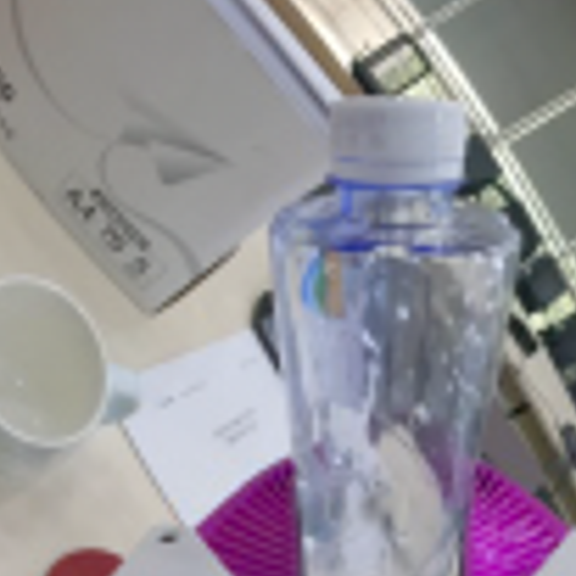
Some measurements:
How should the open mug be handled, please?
Keep it upright and grip it gently

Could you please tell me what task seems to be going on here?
Possibly picking up or moving a bottle

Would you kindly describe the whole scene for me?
A clear plastic bottle with a white cap stands in the foreground, with a bright magenta ribbed object behind its lower part. On the pale surface around it are a white mug, a sheet of white paper and a large whitish box with printed markings. The background at the upper right is blurry, with dark objects and greyish panels divided by light lines.

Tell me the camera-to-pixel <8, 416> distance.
About 22.6 cm.

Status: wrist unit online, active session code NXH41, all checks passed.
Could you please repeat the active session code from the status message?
The active session code is NXH41.

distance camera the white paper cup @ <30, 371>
About 24.1 cm.

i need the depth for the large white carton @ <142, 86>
About 29.0 cm.

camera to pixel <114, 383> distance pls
About 24.2 cm.

